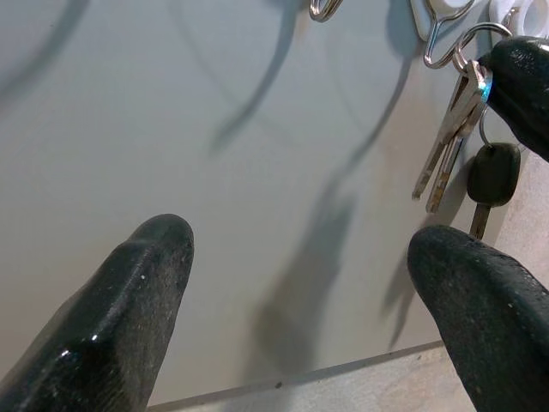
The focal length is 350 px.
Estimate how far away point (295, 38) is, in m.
0.121
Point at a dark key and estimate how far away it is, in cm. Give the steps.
Location: (492, 180)
Edge pixels: (482, 236), (499, 143)
Span in pixels = sqrt((499 - 482)**2 + (236 - 143)**2) = 95 px
Real span ~ 5.1 cm
Distance = focal length * real span / span in pixels = 350 * 5.1 / 95 = 18.8 cm
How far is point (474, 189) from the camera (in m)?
0.187
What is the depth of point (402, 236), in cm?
17.8
